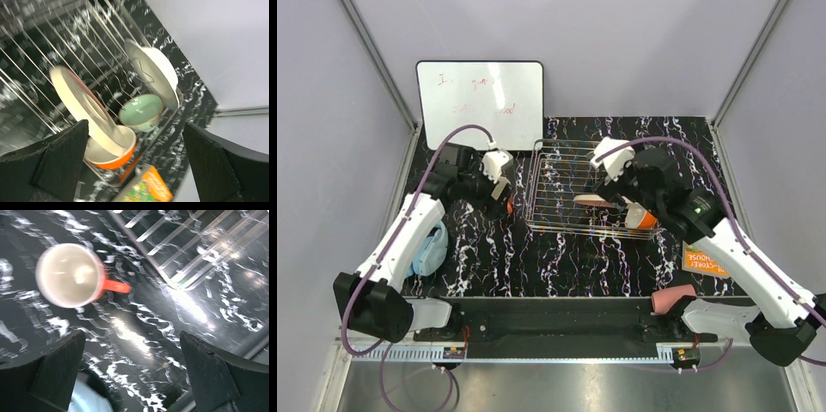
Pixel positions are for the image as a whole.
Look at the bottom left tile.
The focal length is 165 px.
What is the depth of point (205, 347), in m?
0.10
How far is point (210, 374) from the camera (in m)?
0.09
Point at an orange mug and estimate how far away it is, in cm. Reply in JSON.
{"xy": [69, 275], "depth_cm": 28.5}
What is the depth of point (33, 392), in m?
0.07
